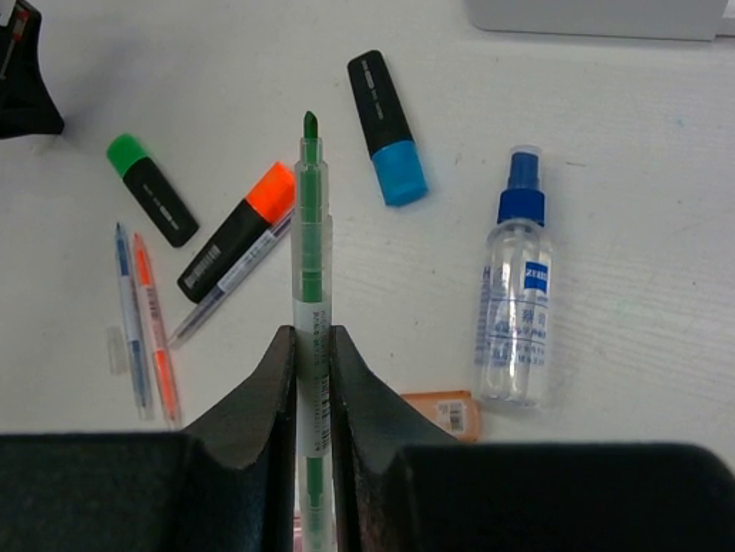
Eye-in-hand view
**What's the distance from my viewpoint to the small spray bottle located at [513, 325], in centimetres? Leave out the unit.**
26.0

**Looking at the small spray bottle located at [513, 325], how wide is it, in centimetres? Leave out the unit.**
3.0

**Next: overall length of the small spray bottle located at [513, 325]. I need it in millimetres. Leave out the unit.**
129

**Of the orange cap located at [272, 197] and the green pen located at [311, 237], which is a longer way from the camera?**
orange cap

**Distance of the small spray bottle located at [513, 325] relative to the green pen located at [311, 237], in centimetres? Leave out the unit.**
16.3

